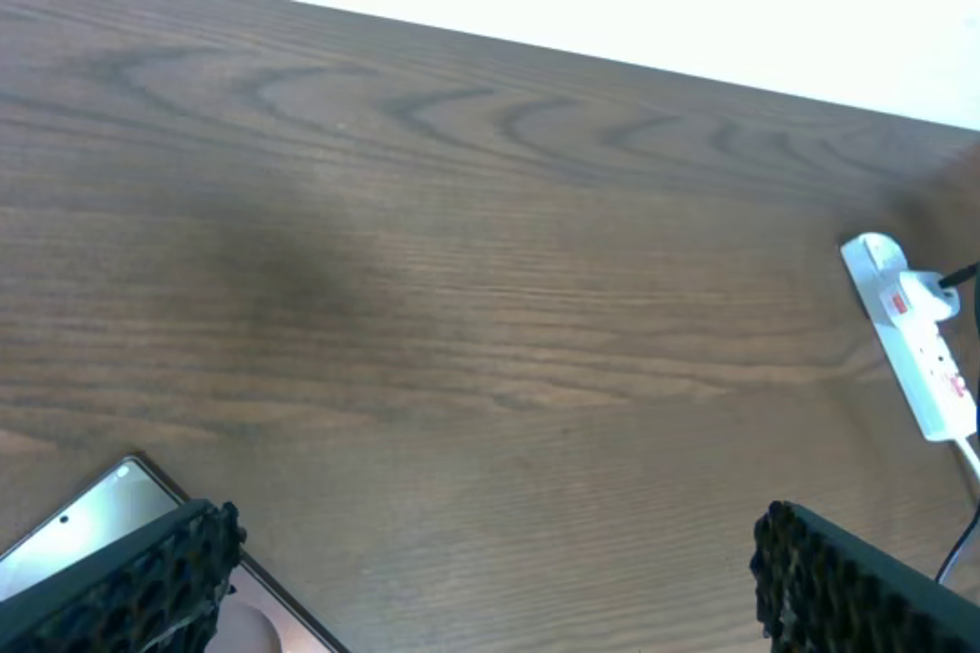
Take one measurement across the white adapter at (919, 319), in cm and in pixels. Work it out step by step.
Physical span ≈ 20.0 cm
Edge pixels: (880, 234), (971, 432)
Apparent span = √((971 - 880)² + (432 - 234)²) = 218 px
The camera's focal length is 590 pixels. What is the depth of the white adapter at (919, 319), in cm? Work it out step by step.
Distance = focal length · physical span / apparent span = 590 · 20.0 / 218 = 54.1 cm
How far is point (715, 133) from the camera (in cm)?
60.8
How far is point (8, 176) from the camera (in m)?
0.337
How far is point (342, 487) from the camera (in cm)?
33.5
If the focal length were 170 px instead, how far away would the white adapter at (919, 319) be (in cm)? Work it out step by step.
Distance = focal length · physical span / apparent span = 170 · 20.0 / 218 = 15.6 cm
